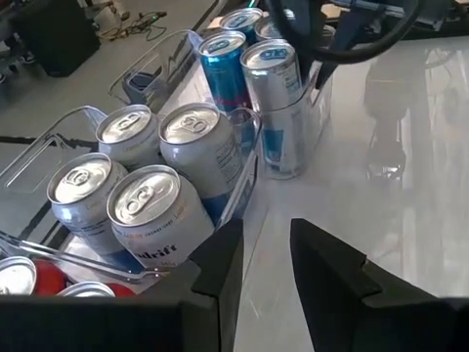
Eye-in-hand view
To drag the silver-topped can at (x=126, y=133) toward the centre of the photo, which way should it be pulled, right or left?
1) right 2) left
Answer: 1) right
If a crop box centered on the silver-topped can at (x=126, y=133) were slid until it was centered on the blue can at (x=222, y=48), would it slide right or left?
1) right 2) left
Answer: 1) right
